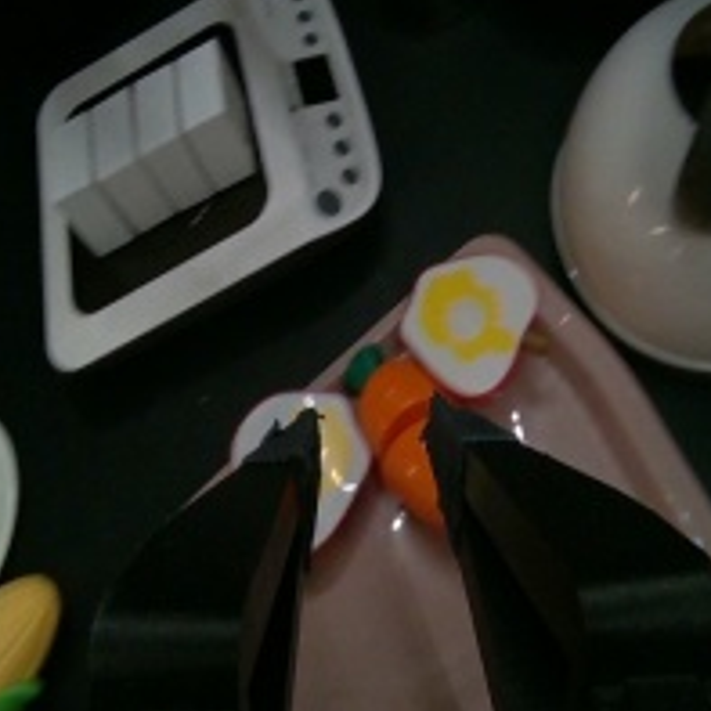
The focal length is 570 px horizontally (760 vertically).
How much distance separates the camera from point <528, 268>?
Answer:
about 25.1 centimetres
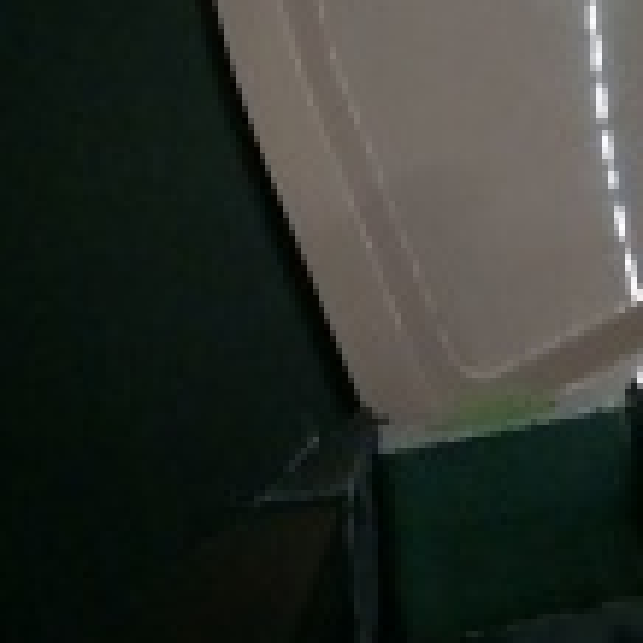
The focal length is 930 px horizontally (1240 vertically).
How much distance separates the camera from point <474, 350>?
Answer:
about 18.2 centimetres
